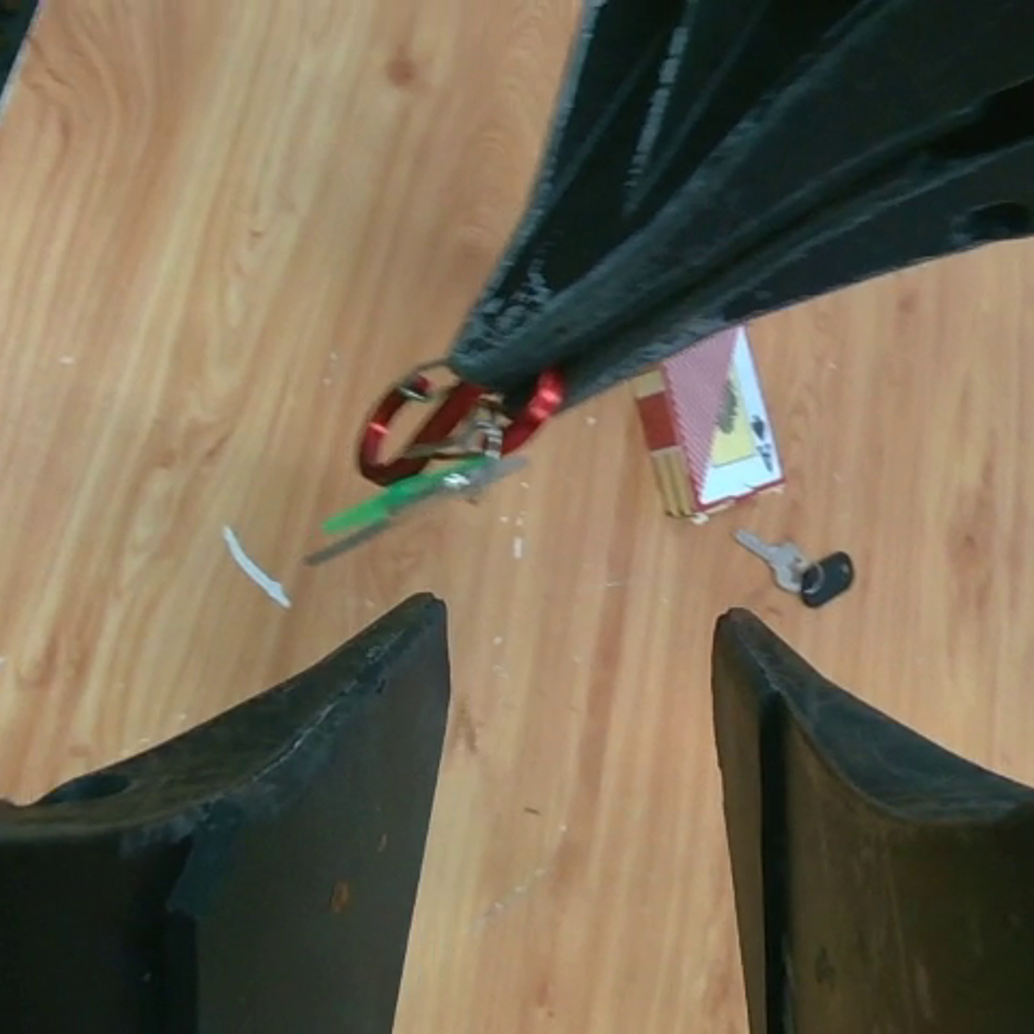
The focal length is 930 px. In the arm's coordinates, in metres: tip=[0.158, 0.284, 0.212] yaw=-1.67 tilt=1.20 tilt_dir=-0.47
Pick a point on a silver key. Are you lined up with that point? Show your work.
Silver key: at (787, 559)
Going straight down, the gripper lands at: (192, 652)
Error right in the picture ≈ 0.289 m
Error up in the picture ≈ 0.052 m
Picture right, in the arm's axes = (cos(yaw), sin(yaw)) = (cos(-1.67), sin(-1.67)) = (-0.099, -0.995)
Picture up, in the arm's axes = (-sin(yaw), cos(yaw)) = (0.995, -0.099)
Move = error right × picture right + error up × picture up = 0.289 × (-0.099, -0.995) + 0.052 × (0.995, -0.099) = (0.023, -0.293) m
Target = tip + move = (0.158, 0.284) + (0.023, -0.293) = (0.181, -0.009) m
Length of the move = √(0.023² + (-0.293)²) = 0.294 m
Lined up (within 0.02 m)? 0.294 ≥ 0.02, so no
